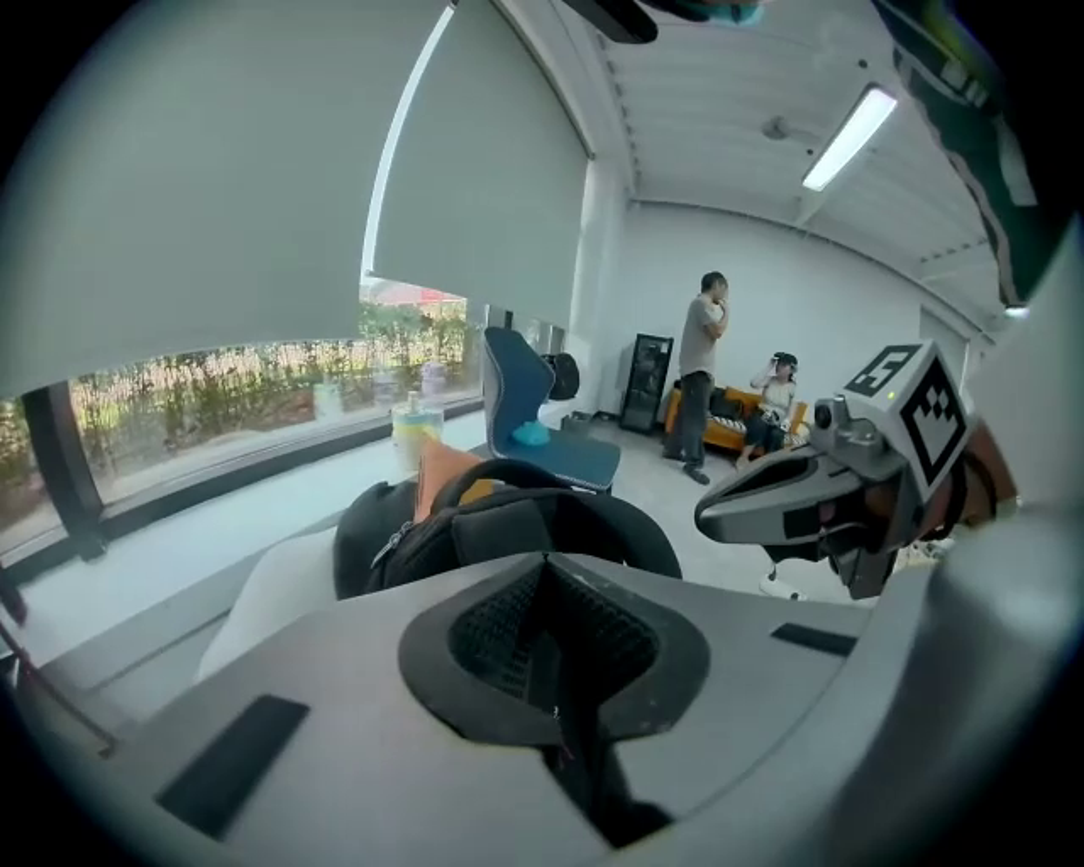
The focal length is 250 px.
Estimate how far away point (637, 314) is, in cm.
279.3
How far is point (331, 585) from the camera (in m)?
0.327
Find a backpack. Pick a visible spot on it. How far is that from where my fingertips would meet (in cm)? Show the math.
Where the fingertips would meet: at (559, 546), depth ≈ 11.0 cm
Backpack: at (566, 375), depth ≈ 195.3 cm
Forward = object depth - fingertip depth = 195.3 - 11.0 = 184.3 cm
Right of the fingertips ≈ 18.1 cm
Down from the fingertips ≈ -47.7 cm
Straight-line distance = √(forward² + right² + down²) = √(184.3² + 18.1² + (-47.7)²) = 191.2 cm
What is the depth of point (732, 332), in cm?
243.4
